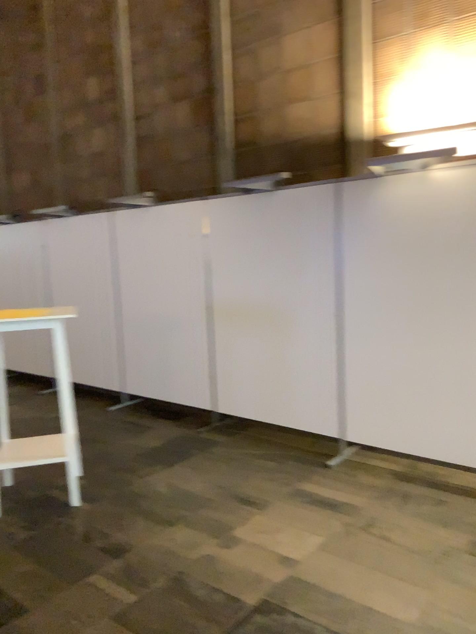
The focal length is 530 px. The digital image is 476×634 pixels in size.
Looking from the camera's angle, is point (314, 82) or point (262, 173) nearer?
point (314, 82)

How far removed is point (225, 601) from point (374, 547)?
2.69ft

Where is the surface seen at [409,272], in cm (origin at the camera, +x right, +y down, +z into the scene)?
(107, -27, 331)

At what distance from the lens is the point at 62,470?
12.2ft

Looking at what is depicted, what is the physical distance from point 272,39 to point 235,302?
2028 millimetres

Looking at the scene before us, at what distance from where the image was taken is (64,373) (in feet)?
10.3

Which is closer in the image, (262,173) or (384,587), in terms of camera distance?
(384,587)

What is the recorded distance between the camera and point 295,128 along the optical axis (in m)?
3.98

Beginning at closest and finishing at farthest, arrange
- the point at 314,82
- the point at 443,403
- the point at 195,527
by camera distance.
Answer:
the point at 195,527 → the point at 443,403 → the point at 314,82

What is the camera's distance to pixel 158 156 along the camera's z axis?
493 cm

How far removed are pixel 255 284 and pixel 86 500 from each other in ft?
6.37

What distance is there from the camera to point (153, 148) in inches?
195

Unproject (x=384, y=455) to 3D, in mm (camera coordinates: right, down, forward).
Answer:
(1035, 1002, 3744)

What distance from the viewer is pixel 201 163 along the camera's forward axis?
4.62m

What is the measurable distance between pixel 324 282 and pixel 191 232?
53.1 inches

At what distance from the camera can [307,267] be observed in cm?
379

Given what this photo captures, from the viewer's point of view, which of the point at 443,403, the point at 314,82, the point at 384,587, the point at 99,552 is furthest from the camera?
the point at 314,82

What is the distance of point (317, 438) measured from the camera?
4.07 meters

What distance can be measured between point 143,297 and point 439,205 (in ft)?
9.11

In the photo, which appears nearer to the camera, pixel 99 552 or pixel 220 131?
pixel 99 552

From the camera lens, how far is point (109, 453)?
397cm

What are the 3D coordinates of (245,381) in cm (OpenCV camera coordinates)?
(5, 54, 429)

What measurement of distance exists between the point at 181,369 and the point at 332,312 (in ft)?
5.44
